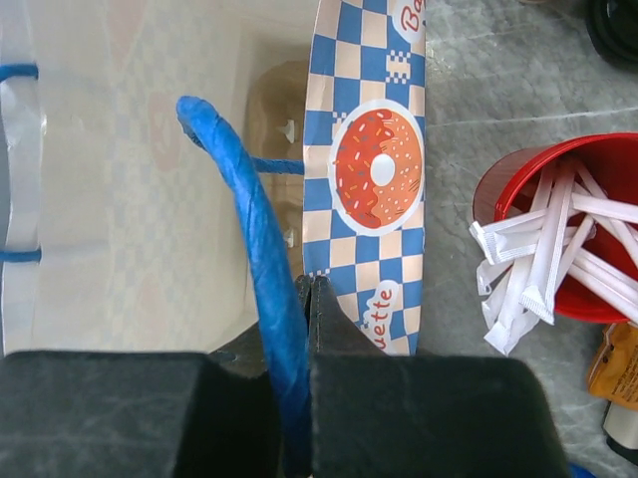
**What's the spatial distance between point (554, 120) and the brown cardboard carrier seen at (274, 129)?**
About 26.0 cm.

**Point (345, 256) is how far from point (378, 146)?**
4.4 cm

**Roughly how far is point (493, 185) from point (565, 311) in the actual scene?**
Roughly 10.3 cm.

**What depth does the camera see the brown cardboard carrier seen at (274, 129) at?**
About 40.1 cm.

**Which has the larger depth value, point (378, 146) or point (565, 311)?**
That would be point (565, 311).

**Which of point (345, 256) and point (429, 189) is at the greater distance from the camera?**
It would be point (429, 189).

